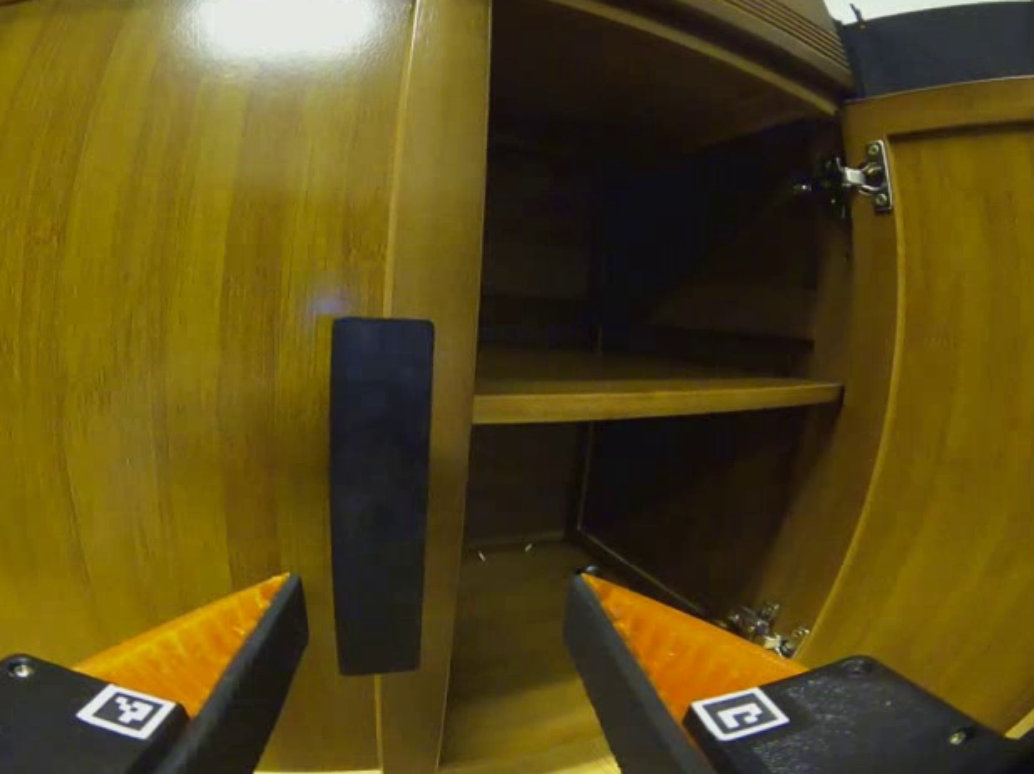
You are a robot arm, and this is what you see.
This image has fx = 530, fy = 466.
A gripper closing on the black handle at (378, 343) needs an opening of about 2.8 cm.
Along the camera's viewing axis, the black handle at (378, 343) is 13.7 cm out.
